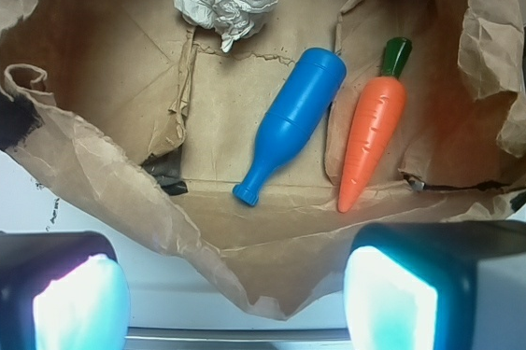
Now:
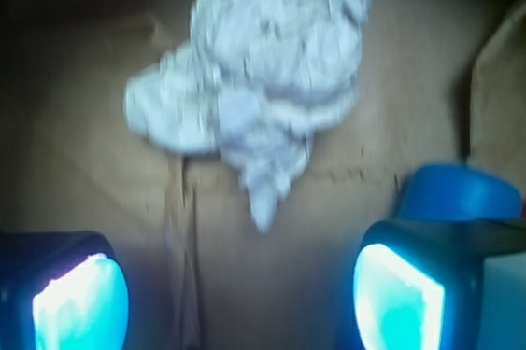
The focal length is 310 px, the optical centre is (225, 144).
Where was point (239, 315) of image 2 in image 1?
[207, 111]
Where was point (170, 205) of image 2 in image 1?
[184, 52]
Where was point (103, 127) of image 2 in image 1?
[157, 11]
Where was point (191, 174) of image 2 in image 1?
[197, 40]
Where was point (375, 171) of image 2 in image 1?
[286, 58]
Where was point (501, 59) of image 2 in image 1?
[360, 15]
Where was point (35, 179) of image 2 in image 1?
[118, 30]
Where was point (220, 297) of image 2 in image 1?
[200, 101]
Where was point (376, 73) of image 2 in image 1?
[295, 13]
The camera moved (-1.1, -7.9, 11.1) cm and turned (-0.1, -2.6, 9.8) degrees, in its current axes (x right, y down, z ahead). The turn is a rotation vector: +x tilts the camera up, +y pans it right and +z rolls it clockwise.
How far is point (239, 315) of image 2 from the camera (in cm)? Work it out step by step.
Match in image 1: (207, 111)
Lens distortion: small
Corrected for the turn = (207, 111) rotated by (0.1, 2.6, -9.8) degrees = (216, 113)
Parallax in y = 113 - 315 = -202 px
Pixels from centre = 113 - 144 = -31 px
Depth = (focal length × move down - pixels from centre × move ahead) / parallax = (310 × (-7.9) - (-31) × 11.1) / (-202) = (-2449 - (-344.1)) / (-202) = -2104.9 / (-202) = 10.4 cm
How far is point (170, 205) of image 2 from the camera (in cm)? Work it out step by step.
Match in image 1: (184, 52)
Lens distortion: small
Corrected for the turn = (184, 52) rotated by (0.1, 2.6, -9.8) degrees = (183, 59)
Parallax in y = 59 - 205 = -146 px
Pixels from centre = 59 - 144 = -85 px
Depth = (focal length × move down - pixels from centre × move ahead) / parallax = (310 × (-7.9) - (-85) × 11.1) / (-146) = (-2449 - (-943.5)) / (-146) = -1505.5 / (-146) = 10.3 cm
